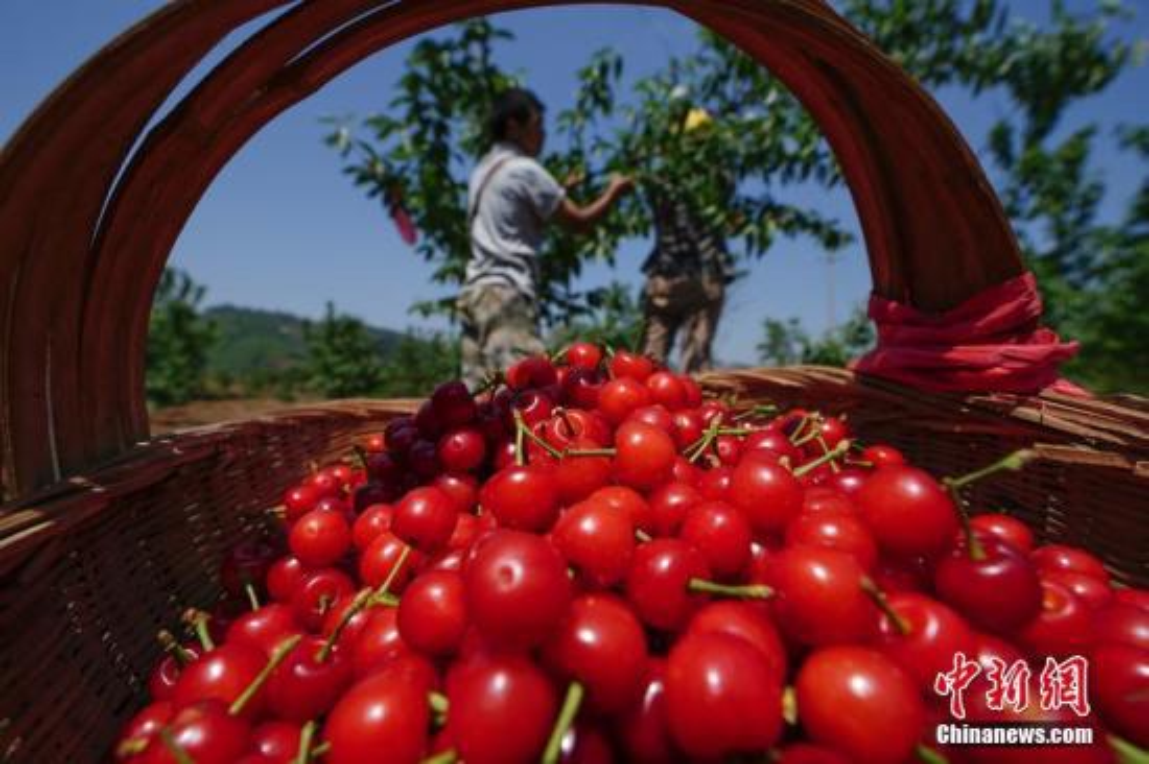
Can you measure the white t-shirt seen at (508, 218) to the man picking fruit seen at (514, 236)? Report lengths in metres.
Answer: 0.075 m
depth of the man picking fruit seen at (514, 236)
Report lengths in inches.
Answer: 107.2 in
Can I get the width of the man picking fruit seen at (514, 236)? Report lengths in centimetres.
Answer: 43.9 cm
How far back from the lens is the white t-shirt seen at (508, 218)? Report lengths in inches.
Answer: 105.5 in
